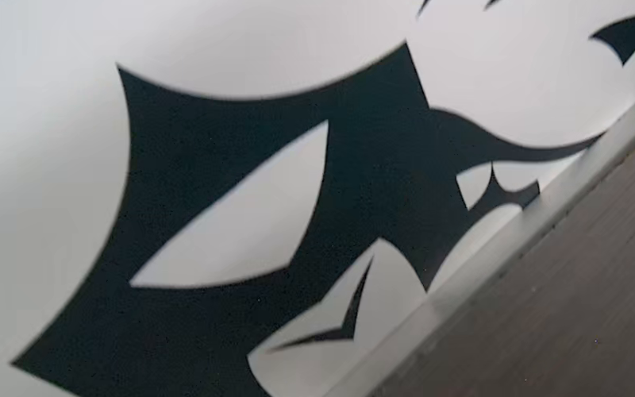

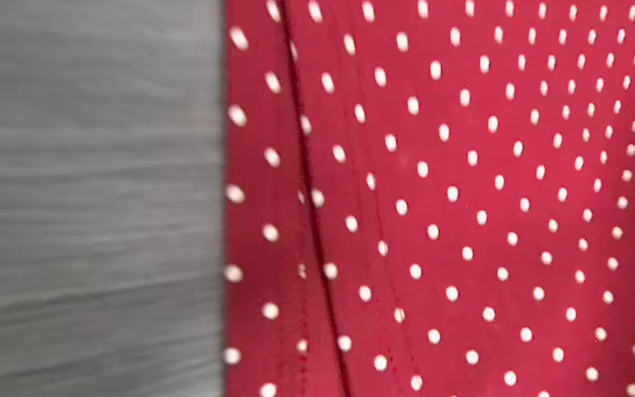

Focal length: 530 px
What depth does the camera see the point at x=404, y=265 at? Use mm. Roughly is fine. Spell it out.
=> One hundred thirty-nine millimetres
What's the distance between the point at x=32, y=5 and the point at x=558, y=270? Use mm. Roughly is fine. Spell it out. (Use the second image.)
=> One hundred fifty millimetres
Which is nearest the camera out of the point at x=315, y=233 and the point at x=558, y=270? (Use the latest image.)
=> The point at x=315, y=233
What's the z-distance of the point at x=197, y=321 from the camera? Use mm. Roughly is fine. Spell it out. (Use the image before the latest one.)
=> Three hundred one millimetres
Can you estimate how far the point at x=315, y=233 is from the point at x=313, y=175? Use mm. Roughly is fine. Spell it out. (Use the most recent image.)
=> Thirteen millimetres
